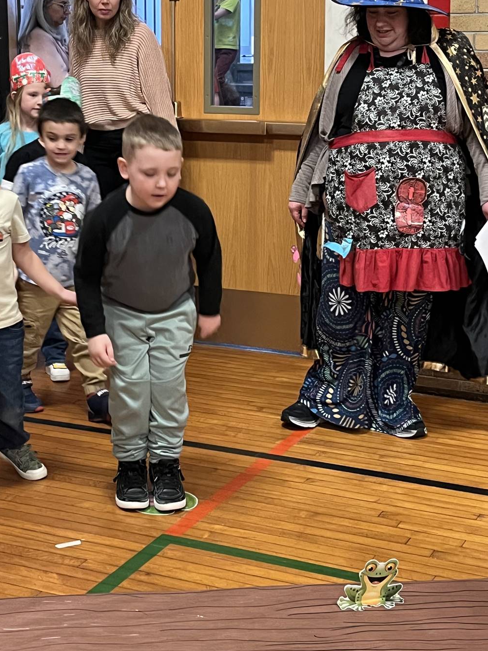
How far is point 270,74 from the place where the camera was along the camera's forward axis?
4538 mm

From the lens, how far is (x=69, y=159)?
352 cm

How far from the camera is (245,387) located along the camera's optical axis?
420cm

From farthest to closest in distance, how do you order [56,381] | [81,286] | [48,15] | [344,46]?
[48,15] → [56,381] → [344,46] → [81,286]

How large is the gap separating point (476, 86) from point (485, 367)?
0.96 m

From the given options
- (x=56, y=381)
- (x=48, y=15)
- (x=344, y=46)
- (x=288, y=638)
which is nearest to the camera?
(x=288, y=638)

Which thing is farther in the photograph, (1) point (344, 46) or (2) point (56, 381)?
(2) point (56, 381)

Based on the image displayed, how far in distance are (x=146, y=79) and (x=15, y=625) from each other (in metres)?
2.40

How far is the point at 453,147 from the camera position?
349 cm

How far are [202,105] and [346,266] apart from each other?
1446 millimetres

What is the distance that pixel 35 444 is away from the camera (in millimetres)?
3560

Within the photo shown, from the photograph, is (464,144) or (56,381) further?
(56,381)

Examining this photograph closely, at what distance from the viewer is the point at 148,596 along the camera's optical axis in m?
2.51

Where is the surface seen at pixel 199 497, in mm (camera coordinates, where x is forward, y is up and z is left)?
(3130, -497, 130)

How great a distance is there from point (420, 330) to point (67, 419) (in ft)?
4.18

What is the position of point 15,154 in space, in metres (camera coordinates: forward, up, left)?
(3.71, 0.60, 0.80)

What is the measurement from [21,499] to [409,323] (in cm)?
140

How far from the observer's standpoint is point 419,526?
296 centimetres

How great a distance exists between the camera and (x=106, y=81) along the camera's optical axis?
13.7 feet

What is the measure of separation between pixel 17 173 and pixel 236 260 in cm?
141

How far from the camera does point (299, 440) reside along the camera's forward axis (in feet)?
11.9

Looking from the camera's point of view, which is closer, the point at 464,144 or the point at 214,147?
the point at 464,144

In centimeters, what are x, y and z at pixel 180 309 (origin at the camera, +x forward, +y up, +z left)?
(295, 4, 17)
